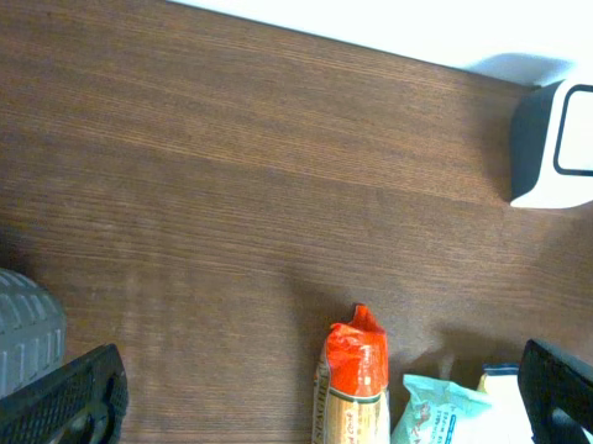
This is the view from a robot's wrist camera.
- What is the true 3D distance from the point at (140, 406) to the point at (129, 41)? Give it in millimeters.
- About 337 mm apart.
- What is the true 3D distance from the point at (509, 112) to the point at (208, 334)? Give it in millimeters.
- About 409 mm apart.
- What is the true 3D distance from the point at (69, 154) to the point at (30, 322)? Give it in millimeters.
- About 158 mm apart.
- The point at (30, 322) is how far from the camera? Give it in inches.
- The point at (30, 322) sits about 11.3 in away.
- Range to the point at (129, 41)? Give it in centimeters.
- Looks like 39.4 cm.
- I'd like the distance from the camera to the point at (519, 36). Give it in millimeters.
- The depth is 380 mm.
